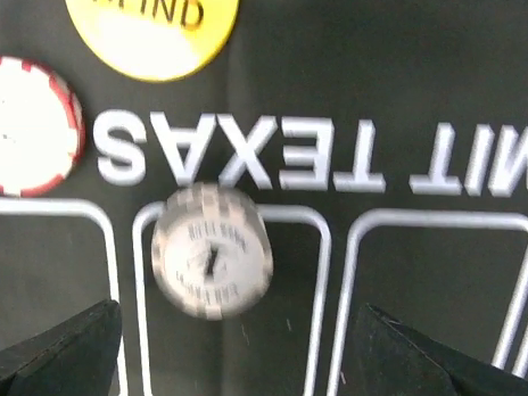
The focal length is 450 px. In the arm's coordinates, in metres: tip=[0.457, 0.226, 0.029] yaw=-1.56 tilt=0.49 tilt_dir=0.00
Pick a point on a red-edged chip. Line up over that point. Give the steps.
Red-edged chip: pixel (14, 125)
Spot straight below the gripper: (238, 304)
Gap right in the picture ≈ -0.069 m
Gap up in the picture ≈ 0.059 m
Picture right, in the arm's axes = (cos(yaw), sin(yaw)) = (cos(-1.56), sin(-1.56)) = (0.011, -1.000)
Picture up, in the arm's axes = (-sin(yaw), cos(yaw)) = (1.000, 0.011)
Move = gap right × picture right + gap up × picture up = -0.069 × (0.011, -1.000) + 0.059 × (1.000, 0.011) = (0.058, 0.070) m
New position = tip + move = (0.457, 0.226) + (0.058, 0.070) = (0.515, 0.296) m
Length of the move = √(0.058² + 0.070²) = 0.091 m
Lined up to begin with (within 0.02 m)? 0.091 ≥ 0.02, so no
